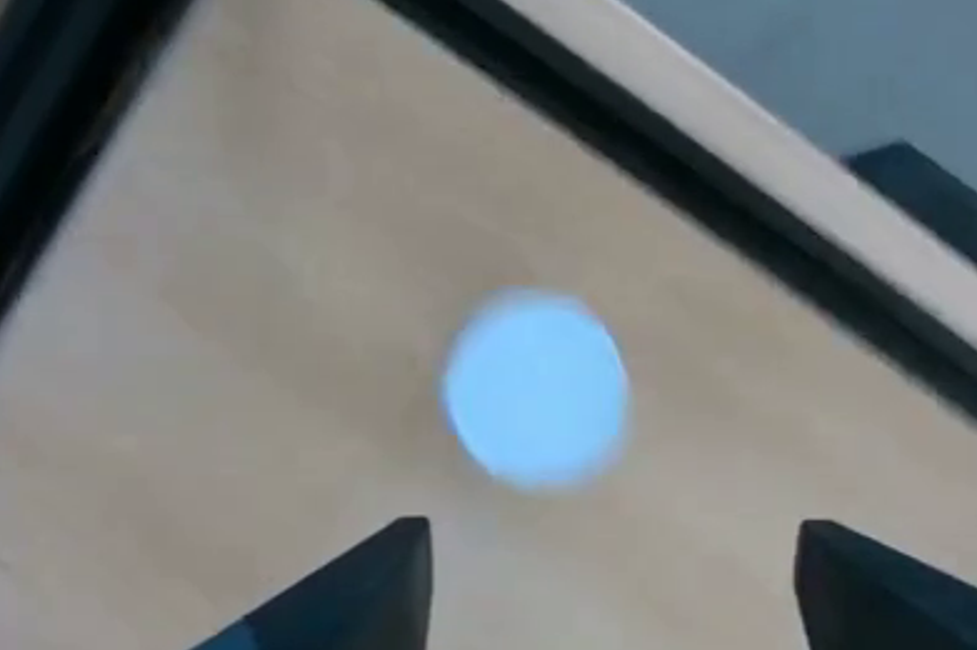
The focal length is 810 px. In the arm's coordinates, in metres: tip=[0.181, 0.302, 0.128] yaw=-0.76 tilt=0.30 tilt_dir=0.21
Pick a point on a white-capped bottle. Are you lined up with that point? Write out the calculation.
White-capped bottle: pixel (535, 391)
Going straight down, the gripper lands at: (533, 462)
Gap right in the image: about -0.010 m
Gap up in the image: about 0.021 m
Image right, in the arm's axes = (cos(yaw), sin(yaw)) = (cos(-0.76), sin(-0.76)) = (0.725, -0.689)
Image up, in the arm's axes = (-sin(yaw), cos(yaw)) = (0.689, 0.725)
Move = gap right * image right + gap up * image up = -0.010 * (0.725, -0.689) + 0.021 * (0.689, 0.725) = (0.007, 0.022) m
Goal = tip + move = (0.181, 0.302) + (0.007, 0.022) = (0.188, 0.324) m
Length of the move = sqrt(0.007^2 + 0.022^2) = 0.023 m
Lined up (within 0.02 m)? 0.023 >= 0.02, so no
